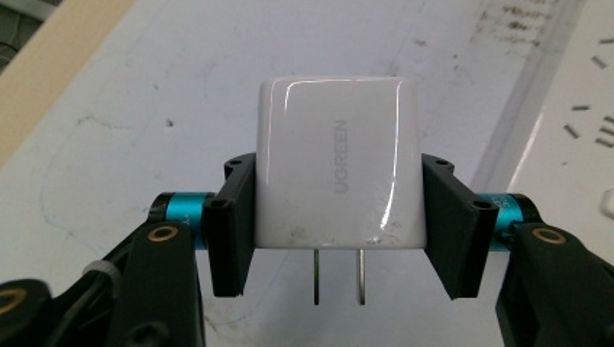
<question>Would you say the surface at (223, 23) is behind the surface at (394, 326), depth-wise, from the camera's view?
[A] No [B] Yes</question>
<answer>B</answer>
<question>I'd like to know the distance between the surface at (45, 106) and the surface at (294, 58).
[A] 106mm [B] 59mm [C] 190mm</question>
<answer>C</answer>
<question>How much distance separates the camera from the surface at (45, 106)?
[A] 1002mm [B] 112mm [C] 233mm [D] 483mm</question>
<answer>C</answer>
<question>Estimate how far from the lens the surface at (65, 148) is.
[A] 856mm [B] 434mm [C] 220mm</question>
<answer>C</answer>
<question>What is the depth value of the surface at (128, 161)?
[A] 210mm [B] 1117mm [C] 367mm [D] 640mm</question>
<answer>A</answer>
